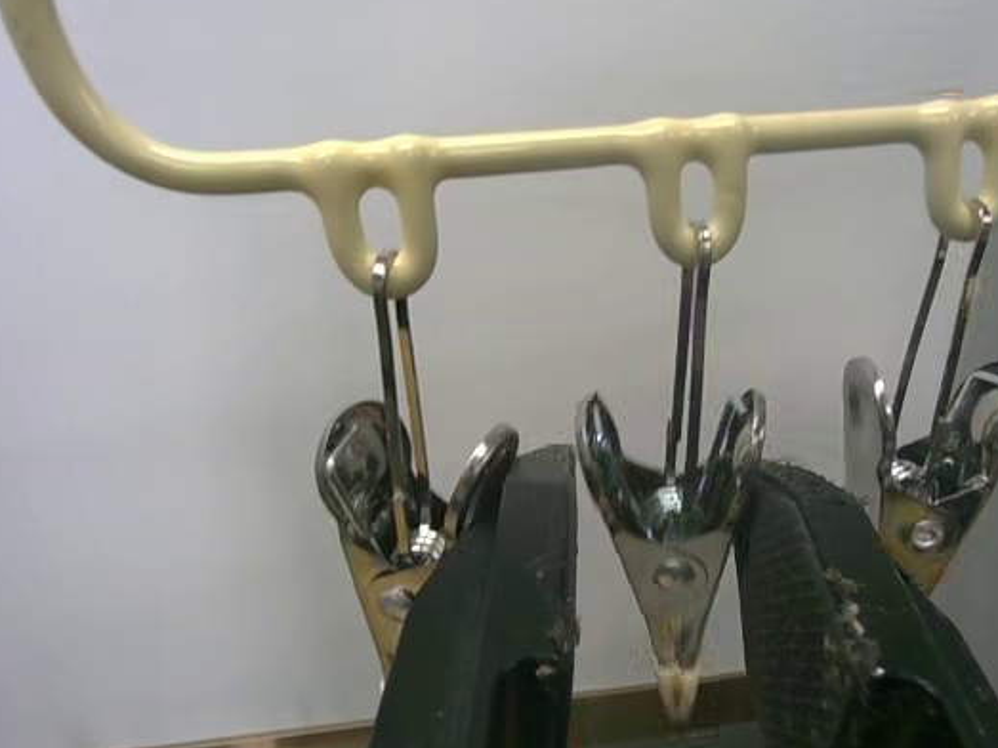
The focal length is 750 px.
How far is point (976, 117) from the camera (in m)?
0.122
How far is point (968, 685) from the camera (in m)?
0.064
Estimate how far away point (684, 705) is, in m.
0.098
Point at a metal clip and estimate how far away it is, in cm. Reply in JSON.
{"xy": [663, 554], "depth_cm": 8.7}
